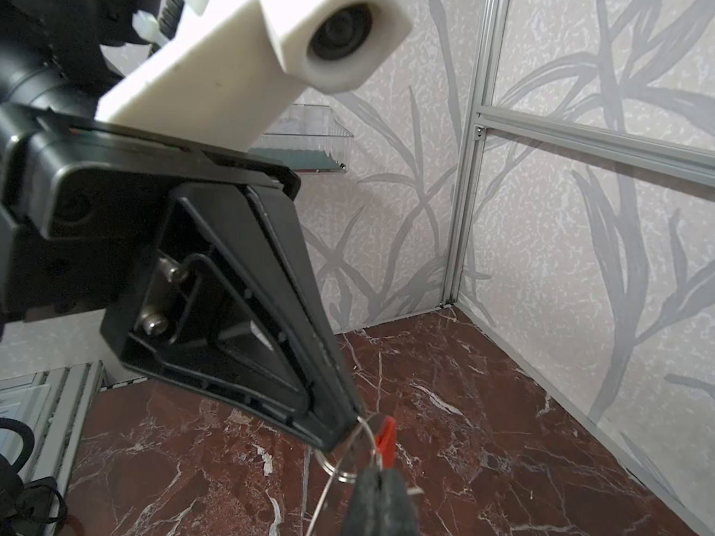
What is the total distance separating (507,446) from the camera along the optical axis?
53.2 centimetres

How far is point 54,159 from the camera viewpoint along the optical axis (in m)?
0.090

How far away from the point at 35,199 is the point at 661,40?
2.036 ft

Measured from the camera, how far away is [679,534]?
0.428 meters

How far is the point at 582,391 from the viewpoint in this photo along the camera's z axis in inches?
23.84

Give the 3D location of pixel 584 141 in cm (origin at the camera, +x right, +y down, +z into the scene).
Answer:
(32.9, -17.2, 52.1)

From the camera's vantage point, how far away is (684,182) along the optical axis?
17.11 inches

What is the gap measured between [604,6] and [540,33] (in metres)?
0.104

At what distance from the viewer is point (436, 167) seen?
2.492 ft

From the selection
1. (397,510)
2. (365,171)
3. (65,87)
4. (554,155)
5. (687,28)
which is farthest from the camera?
(365,171)

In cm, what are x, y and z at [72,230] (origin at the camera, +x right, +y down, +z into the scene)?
(-7.1, -0.9, 9.6)

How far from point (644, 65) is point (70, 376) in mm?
962

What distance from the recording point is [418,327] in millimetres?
773

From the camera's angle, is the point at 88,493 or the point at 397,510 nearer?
the point at 397,510

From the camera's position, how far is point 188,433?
548 mm

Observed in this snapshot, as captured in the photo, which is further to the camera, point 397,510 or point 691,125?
point 691,125

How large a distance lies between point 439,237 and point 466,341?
0.763 feet

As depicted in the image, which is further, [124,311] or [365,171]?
[365,171]

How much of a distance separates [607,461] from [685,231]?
317mm

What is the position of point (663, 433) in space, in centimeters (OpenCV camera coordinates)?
(43.0, 21.7, 49.3)

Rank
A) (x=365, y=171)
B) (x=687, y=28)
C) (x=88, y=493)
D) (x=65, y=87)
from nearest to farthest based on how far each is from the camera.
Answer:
(x=65, y=87)
(x=687, y=28)
(x=88, y=493)
(x=365, y=171)

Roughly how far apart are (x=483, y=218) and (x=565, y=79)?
0.923ft

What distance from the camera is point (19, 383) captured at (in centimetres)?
62.3
